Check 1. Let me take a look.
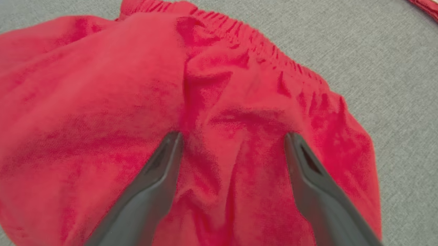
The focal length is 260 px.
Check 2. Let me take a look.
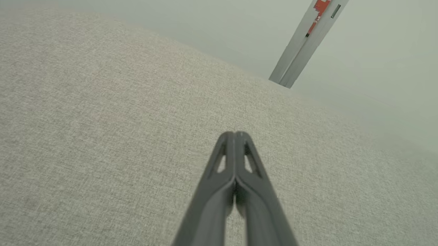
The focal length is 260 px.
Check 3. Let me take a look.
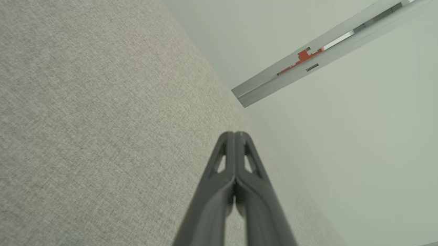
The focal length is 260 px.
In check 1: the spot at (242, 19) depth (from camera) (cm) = 22.1
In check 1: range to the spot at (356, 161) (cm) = 11.2
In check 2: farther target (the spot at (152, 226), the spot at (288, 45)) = spot at (288, 45)
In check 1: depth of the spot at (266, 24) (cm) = 22.0
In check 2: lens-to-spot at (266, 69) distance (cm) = 76.0
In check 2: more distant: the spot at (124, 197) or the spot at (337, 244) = spot at (337, 244)
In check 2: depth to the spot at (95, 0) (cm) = 69.8
